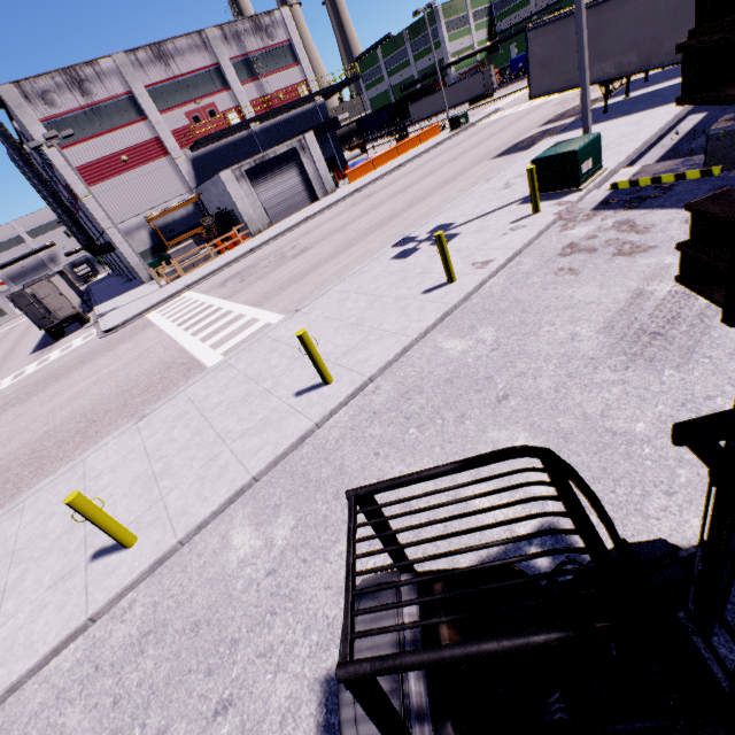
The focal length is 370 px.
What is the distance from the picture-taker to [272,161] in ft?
96.4

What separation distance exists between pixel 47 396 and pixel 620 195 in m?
21.7

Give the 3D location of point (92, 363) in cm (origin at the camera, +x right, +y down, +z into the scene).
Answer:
(-1295, -19, 1730)

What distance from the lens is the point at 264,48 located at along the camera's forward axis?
1342 inches

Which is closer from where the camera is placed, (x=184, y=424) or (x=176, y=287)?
(x=184, y=424)

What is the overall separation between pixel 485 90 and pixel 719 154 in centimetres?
5585

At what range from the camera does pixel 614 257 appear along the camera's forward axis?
708cm

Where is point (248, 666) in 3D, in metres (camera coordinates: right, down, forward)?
(-1.20, 3.01, 3.70)

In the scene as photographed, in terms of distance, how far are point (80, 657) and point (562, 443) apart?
642 centimetres

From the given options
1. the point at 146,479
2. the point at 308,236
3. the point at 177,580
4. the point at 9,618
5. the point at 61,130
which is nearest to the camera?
the point at 177,580

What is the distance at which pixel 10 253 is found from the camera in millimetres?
73500

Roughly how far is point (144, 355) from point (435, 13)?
8155 cm

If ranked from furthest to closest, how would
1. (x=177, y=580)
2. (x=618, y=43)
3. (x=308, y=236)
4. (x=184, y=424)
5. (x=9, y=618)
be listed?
(x=308, y=236), (x=618, y=43), (x=184, y=424), (x=9, y=618), (x=177, y=580)

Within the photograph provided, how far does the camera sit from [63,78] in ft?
87.7

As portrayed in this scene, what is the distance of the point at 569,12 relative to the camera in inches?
605

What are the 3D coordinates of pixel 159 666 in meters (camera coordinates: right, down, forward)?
(-2.30, 3.30, 4.05)

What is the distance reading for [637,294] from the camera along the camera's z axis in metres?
5.96

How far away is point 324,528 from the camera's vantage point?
4.67 m

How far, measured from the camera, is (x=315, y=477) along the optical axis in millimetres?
5465

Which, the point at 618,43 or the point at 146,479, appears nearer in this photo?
the point at 146,479

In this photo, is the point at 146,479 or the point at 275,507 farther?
the point at 146,479

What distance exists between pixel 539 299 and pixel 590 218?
3663mm

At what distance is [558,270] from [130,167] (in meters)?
35.6
